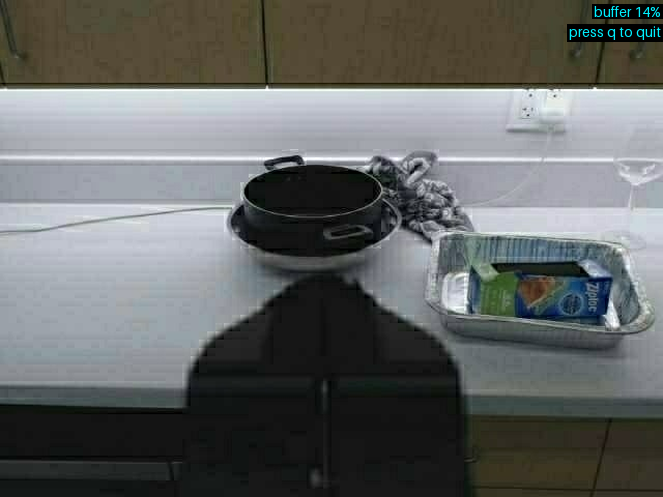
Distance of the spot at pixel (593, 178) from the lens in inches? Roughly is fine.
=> approximately 50 inches
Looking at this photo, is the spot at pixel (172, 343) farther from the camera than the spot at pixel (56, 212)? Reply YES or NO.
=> NO
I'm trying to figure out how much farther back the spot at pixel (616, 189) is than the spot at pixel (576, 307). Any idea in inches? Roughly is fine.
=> approximately 14 inches
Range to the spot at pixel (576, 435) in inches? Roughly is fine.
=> approximately 34 inches
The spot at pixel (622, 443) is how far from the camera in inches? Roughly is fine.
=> approximately 34 inches
